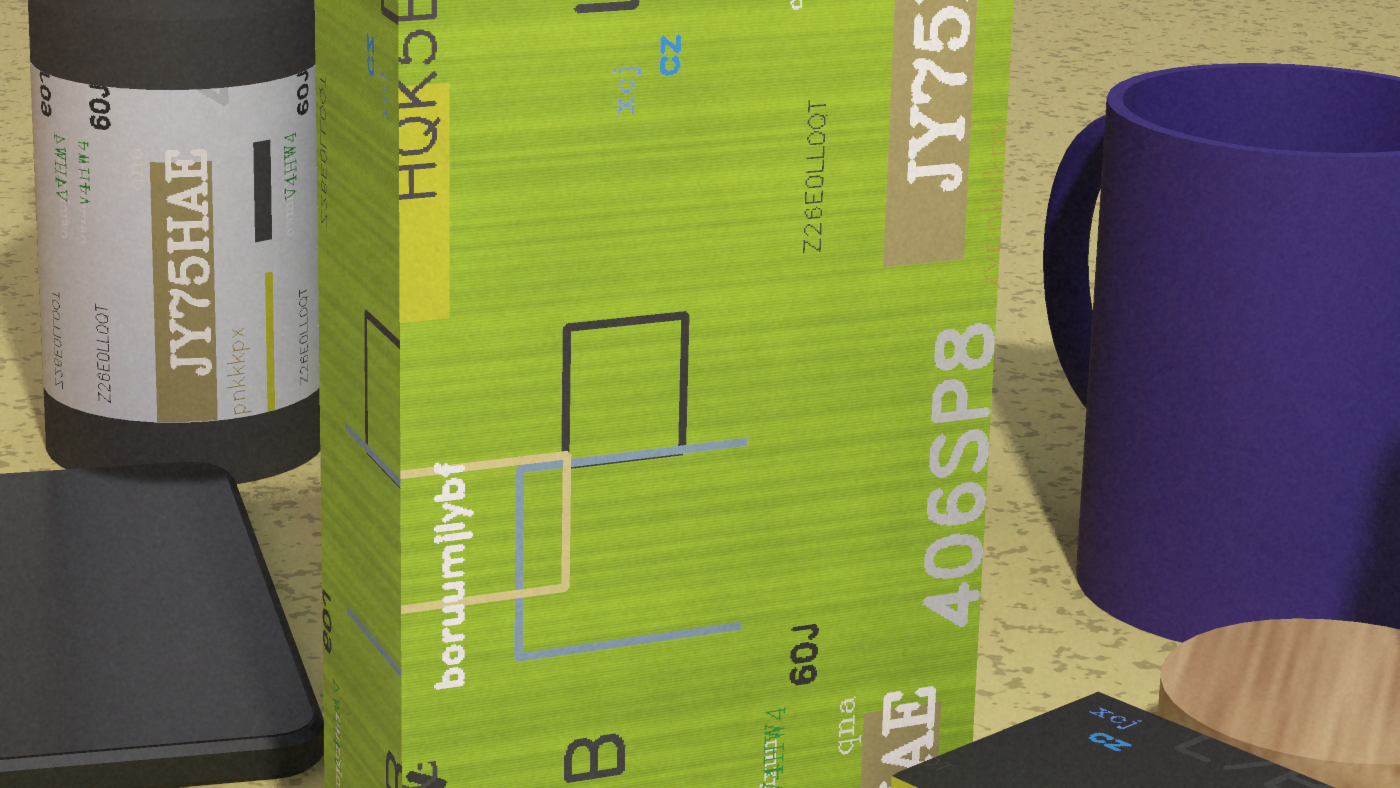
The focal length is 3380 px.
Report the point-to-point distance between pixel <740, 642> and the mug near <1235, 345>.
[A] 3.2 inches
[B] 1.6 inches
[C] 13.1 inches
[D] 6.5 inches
D
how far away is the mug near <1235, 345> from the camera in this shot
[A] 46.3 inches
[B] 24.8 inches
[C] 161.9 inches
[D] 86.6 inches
B
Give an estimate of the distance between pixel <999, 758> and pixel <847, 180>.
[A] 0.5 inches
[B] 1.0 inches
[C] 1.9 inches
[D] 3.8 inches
D
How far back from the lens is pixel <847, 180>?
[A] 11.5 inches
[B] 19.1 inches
B
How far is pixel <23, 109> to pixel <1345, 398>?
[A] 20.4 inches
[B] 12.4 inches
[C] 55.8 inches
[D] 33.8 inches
A
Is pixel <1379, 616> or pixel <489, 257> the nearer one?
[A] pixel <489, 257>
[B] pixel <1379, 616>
A
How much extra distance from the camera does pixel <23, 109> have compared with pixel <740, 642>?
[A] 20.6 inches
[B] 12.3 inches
A
